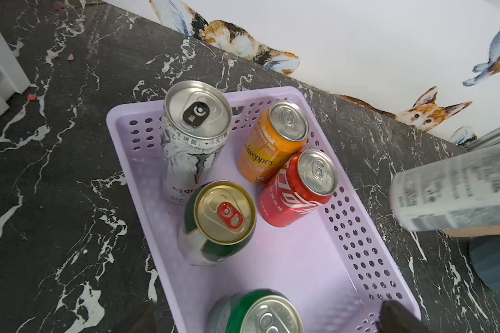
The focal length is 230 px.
Operator: how big is the red can at (301, 188) lengthwise
Robot: About 0.118 metres
Operator: will need to grip the red can at (301, 188), how wide is it
Robot: About 0.061 metres
Operator: How far away does the red can at (301, 188) sit from the point where this was shot?
Robot: About 0.252 metres
Operator: Not the pixel distance, the real one: how far is the green can at (218, 225) from the red can at (301, 188)?
Robot: About 0.100 metres
